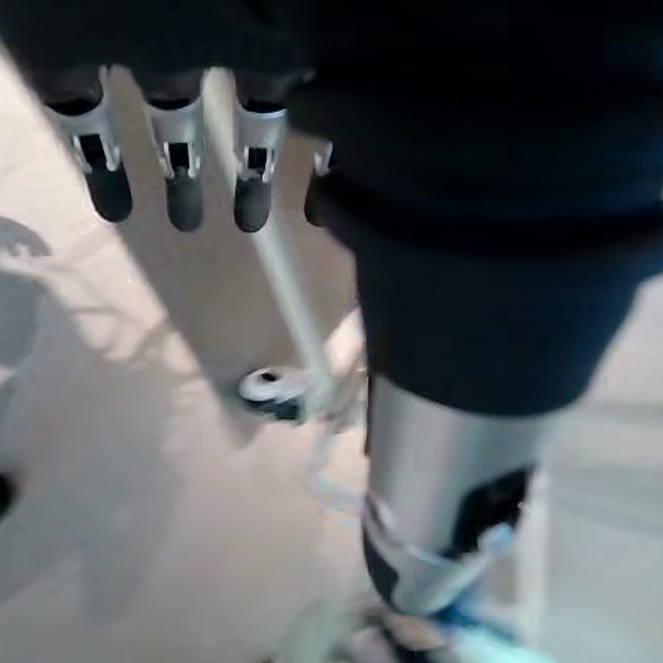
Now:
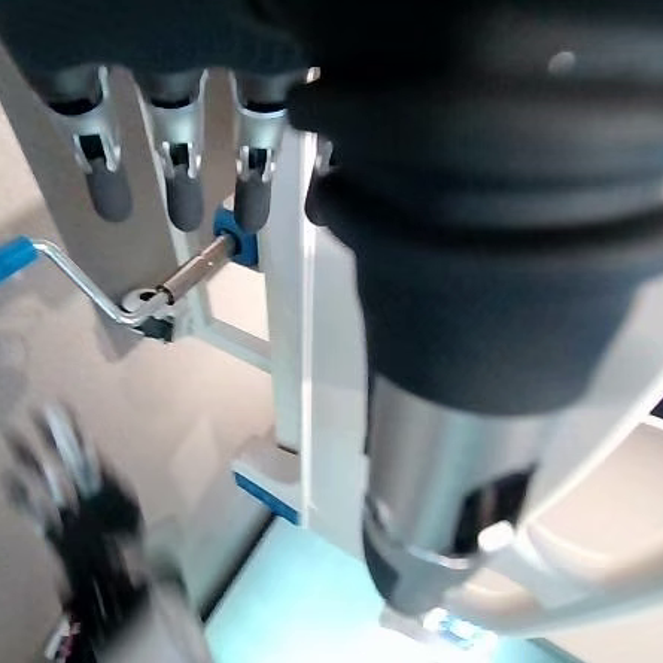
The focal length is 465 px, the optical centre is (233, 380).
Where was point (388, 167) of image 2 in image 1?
on the gripper
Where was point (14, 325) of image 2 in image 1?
[143, 431]
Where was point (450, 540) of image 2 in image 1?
on the gripper
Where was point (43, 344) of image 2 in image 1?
[172, 445]
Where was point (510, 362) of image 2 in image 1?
on the gripper
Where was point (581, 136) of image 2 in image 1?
on the gripper
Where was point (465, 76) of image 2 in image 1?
on the gripper
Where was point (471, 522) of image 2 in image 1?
on the gripper
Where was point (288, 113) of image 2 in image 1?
on the gripper
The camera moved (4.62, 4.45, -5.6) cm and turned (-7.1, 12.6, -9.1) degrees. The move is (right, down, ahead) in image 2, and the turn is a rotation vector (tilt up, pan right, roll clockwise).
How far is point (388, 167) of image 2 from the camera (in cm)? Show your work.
In image 1: it moves with the camera, so can't triangulate
Depth: about 5.6 cm
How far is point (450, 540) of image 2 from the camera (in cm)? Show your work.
In image 1: it moves with the camera, so can't triangulate
Depth: about 9.8 cm
